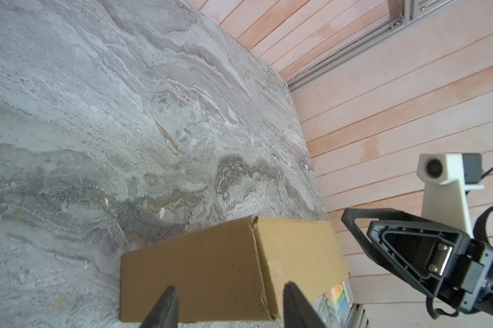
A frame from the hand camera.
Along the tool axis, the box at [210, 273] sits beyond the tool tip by three centimetres.
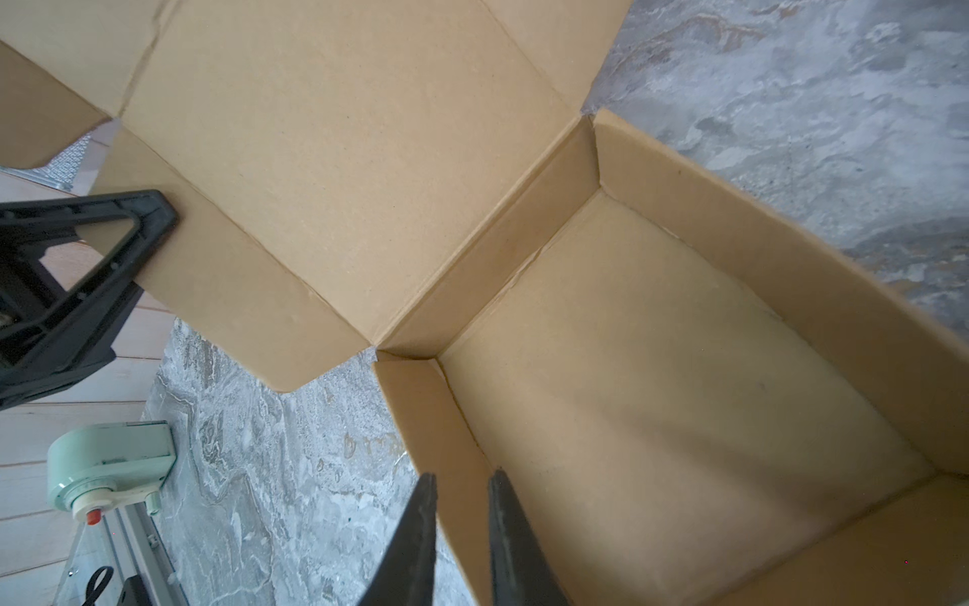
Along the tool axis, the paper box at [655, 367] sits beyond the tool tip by six centimetres.
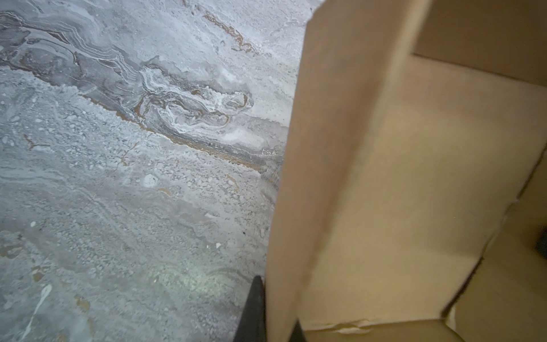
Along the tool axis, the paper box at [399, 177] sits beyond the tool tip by five centimetres.
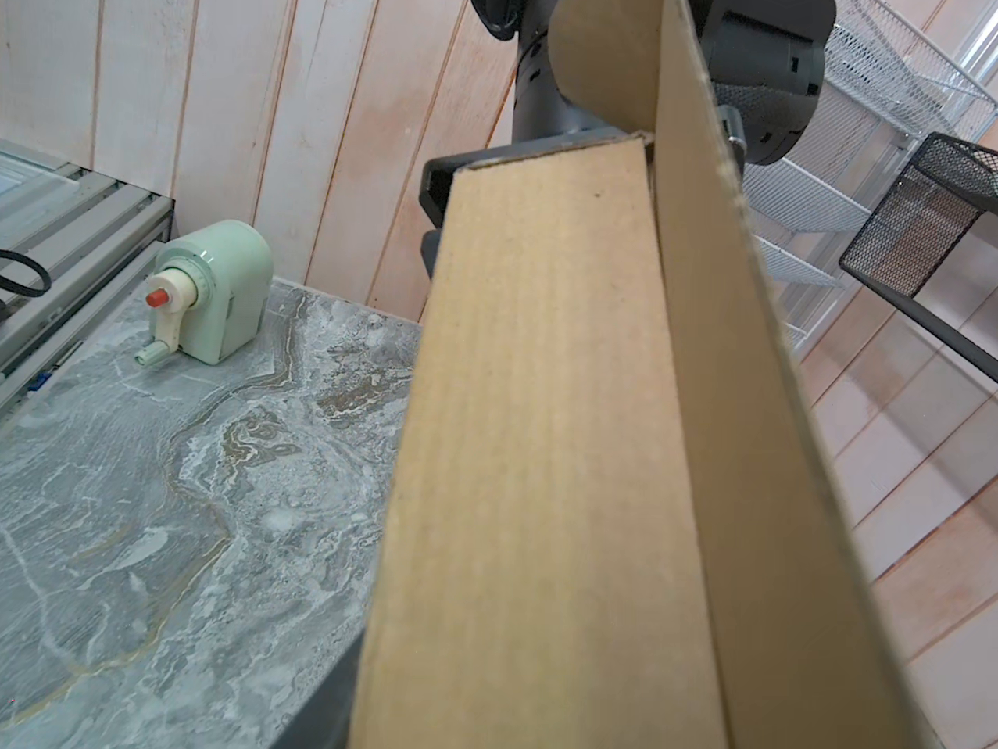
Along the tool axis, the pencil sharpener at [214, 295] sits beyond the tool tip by twenty-eight centimetres.
